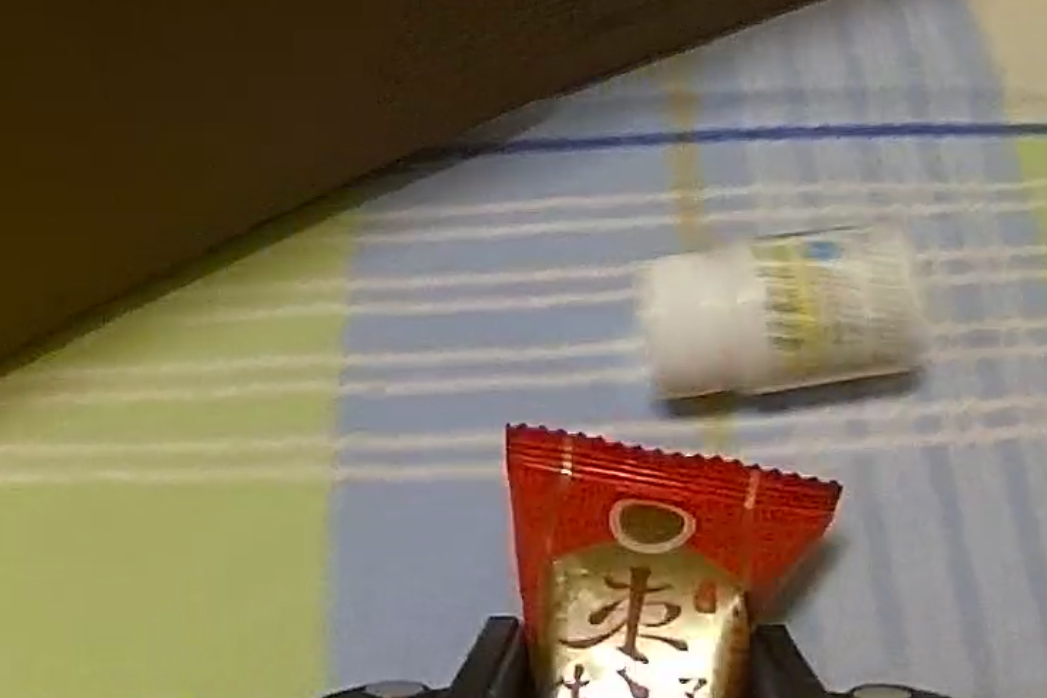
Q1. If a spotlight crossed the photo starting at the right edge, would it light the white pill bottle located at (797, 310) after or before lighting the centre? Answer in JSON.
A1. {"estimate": "before"}

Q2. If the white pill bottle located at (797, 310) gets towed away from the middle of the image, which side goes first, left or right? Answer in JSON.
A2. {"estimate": "right"}

